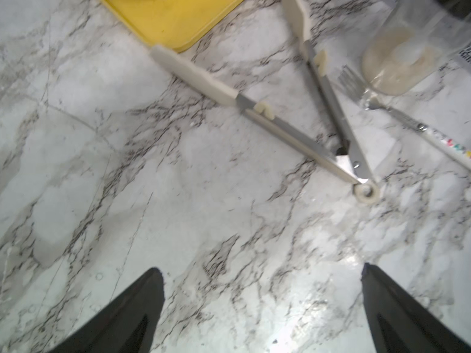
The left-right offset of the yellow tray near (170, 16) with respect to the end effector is 0.103m left.
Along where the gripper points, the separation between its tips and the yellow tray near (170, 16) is 0.208m.
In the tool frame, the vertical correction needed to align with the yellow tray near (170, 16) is 0.124m up.
